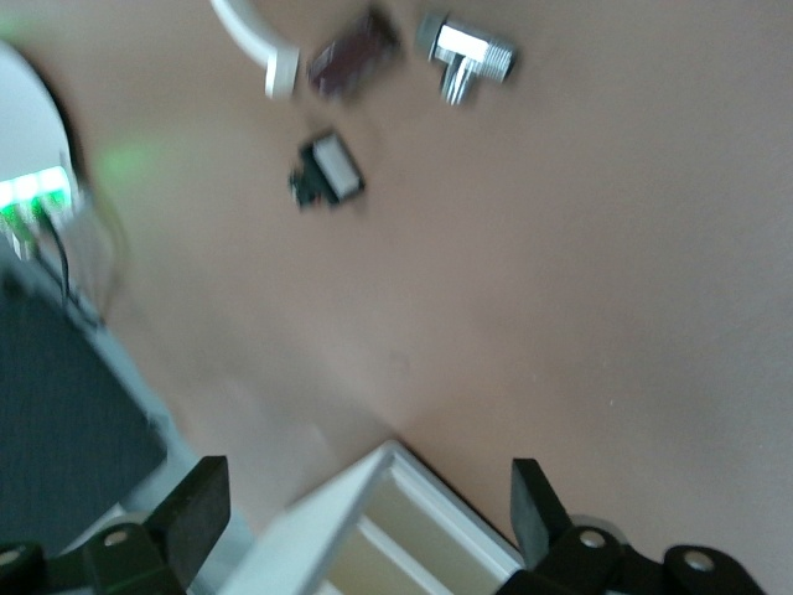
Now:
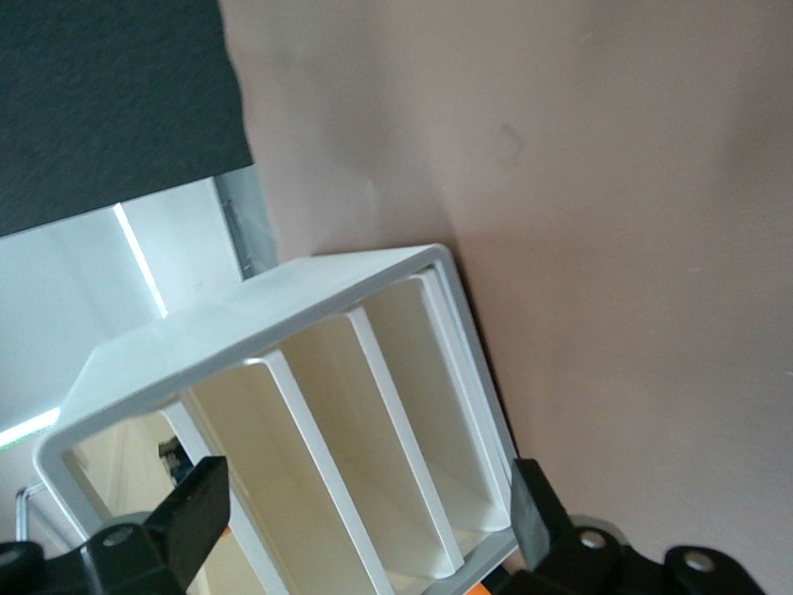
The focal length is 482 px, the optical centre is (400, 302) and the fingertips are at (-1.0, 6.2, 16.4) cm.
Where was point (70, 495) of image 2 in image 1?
out of view
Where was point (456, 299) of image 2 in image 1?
[420, 471]
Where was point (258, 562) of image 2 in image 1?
out of view
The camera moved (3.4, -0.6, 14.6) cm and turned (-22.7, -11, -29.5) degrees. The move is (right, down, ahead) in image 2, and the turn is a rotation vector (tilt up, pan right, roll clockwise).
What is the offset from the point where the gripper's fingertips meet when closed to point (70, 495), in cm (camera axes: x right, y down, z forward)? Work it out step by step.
In image 1: out of view, so can't triangulate
Estimated depth: about 26.5 cm
Right of the camera: about -18.4 cm
Down from the camera: about 10.7 cm
Offset = (right, down, depth) - fingertips = (-18.4, 10.7, 26.5) - (-1.0, 6.2, 16.4) = (-17.4, 4.5, 10.1) cm
Would the fingertips close on that exact spot? no
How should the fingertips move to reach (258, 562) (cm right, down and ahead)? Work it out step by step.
In image 1: out of view, so can't triangulate
Estimated depth: about 32.7 cm
Right of the camera: about -9.7 cm
Down from the camera: about 17.8 cm
Offset = (right, down, depth) - fingertips = (-9.7, 17.8, 32.7) - (-1.0, 6.2, 16.4) = (-8.7, 11.6, 16.3) cm
Would the fingertips close on that exact spot? no
